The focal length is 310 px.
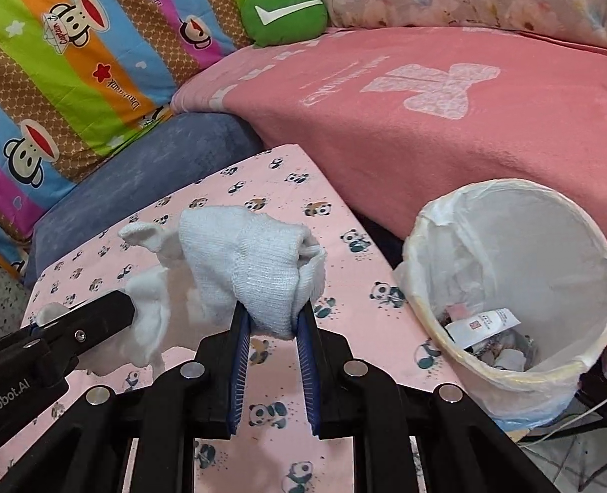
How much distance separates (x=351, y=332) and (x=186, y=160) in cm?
64.8

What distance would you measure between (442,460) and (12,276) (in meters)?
1.123

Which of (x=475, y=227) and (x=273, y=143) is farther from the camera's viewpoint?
(x=273, y=143)

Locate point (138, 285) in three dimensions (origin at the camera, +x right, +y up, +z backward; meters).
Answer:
(-0.072, -0.018, -0.123)

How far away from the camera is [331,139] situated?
54.2 cm

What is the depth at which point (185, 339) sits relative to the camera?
0.453 feet

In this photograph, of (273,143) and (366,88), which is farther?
(273,143)

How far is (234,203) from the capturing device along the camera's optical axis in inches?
17.94

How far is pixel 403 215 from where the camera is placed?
1.690 ft

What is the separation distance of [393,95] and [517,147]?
9.03 inches

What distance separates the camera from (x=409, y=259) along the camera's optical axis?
0.279 metres

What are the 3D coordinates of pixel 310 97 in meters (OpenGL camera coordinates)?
(0.018, 0.287, -0.556)

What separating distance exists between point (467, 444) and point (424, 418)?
0.016m

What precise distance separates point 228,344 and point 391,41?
92.1 centimetres

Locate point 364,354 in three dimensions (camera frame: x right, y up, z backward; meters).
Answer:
(0.053, -0.091, -0.249)

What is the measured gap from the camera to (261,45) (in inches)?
42.55

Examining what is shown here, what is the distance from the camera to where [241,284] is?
0.096m

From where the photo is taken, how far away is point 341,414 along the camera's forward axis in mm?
67

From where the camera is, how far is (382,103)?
0.452 metres

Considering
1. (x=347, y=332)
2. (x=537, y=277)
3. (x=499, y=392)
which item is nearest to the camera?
(x=499, y=392)

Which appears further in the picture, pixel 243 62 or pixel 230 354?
pixel 243 62

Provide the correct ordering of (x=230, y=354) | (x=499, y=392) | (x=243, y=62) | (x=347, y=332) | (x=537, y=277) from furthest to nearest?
1. (x=243, y=62)
2. (x=537, y=277)
3. (x=347, y=332)
4. (x=499, y=392)
5. (x=230, y=354)

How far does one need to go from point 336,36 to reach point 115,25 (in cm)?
75.8
